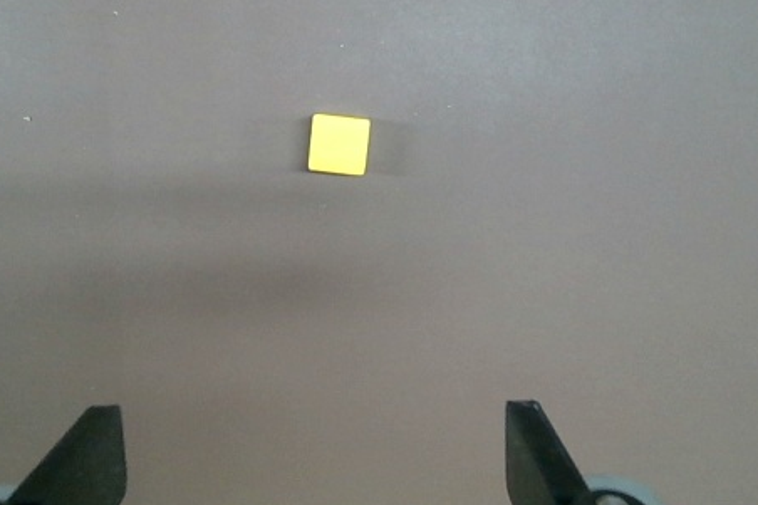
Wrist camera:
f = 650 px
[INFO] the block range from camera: 55.8 cm
